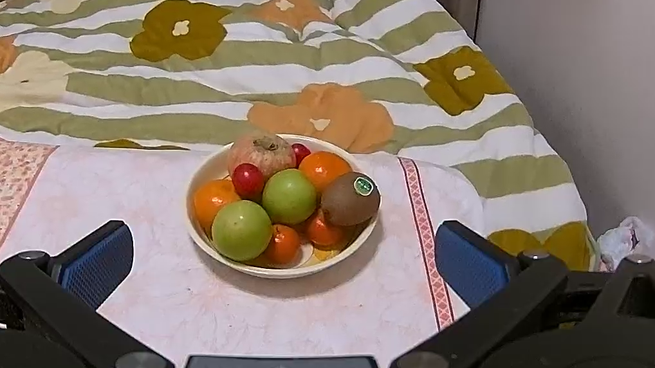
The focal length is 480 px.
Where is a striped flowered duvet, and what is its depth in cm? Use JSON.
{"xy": [176, 76], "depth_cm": 104.1}
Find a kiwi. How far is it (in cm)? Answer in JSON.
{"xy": [349, 200], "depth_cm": 42.7}
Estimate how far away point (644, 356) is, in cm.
4.7
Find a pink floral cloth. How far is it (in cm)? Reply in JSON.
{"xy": [157, 295], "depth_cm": 41.2}
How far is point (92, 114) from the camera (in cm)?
96.4
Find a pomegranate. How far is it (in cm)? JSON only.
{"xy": [262, 154], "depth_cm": 47.7}
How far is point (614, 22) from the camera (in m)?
0.838
